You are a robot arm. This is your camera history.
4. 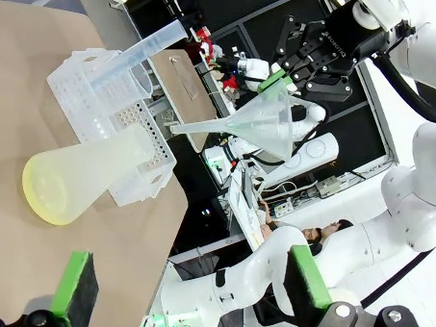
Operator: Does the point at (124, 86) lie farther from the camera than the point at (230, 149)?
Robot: No.
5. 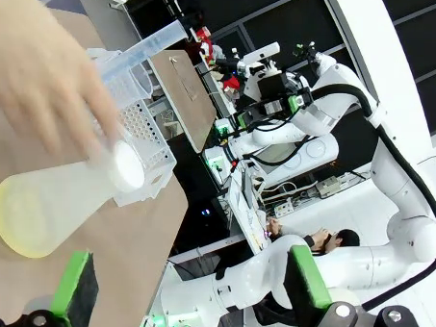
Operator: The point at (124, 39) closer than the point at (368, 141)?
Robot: Yes.
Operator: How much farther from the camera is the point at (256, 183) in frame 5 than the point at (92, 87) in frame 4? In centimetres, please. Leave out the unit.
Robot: 226.5
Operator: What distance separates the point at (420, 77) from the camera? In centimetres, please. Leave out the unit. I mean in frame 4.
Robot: 44.2
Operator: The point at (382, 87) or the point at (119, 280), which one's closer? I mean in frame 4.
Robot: point at (119, 280)
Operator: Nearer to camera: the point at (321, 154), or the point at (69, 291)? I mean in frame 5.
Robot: point at (69, 291)
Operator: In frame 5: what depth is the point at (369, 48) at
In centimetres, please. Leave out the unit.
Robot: 403.0
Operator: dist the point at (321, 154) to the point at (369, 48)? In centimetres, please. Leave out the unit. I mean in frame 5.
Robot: 154.0
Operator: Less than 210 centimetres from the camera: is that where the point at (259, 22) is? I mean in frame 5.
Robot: No.
